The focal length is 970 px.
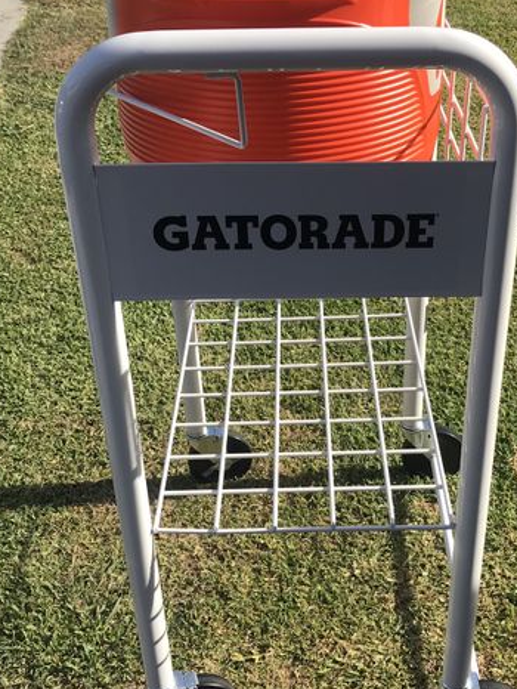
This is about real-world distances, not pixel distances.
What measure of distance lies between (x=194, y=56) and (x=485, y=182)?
39 centimetres

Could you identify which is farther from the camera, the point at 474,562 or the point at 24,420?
the point at 24,420

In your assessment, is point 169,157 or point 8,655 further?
point 8,655

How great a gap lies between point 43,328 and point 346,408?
38.8 inches

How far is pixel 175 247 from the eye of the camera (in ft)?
4.15

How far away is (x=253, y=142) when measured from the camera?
4.72 feet

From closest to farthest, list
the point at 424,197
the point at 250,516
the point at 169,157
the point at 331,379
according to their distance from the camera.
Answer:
the point at 424,197, the point at 169,157, the point at 250,516, the point at 331,379

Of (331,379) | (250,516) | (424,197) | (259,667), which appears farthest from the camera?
(331,379)

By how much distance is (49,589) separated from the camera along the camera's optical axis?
2.12 metres

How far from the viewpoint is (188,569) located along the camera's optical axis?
216 centimetres

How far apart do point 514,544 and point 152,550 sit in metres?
0.94

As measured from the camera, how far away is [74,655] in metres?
1.97

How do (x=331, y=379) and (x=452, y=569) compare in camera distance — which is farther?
(x=331, y=379)

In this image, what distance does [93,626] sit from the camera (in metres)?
2.03

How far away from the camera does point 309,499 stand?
7.68 feet

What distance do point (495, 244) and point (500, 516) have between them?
45.0 inches

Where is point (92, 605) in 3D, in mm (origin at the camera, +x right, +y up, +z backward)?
(-351, -554, -2074)

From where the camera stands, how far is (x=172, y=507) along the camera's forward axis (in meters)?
2.32

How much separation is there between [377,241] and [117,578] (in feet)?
3.90

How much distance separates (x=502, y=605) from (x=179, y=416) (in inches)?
38.8

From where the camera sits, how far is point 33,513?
7.59 ft

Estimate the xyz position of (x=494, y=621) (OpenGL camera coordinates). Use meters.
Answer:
(0.49, -0.58, -1.99)

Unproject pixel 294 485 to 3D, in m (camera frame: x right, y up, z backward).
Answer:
(0.09, -0.35, -2.39)
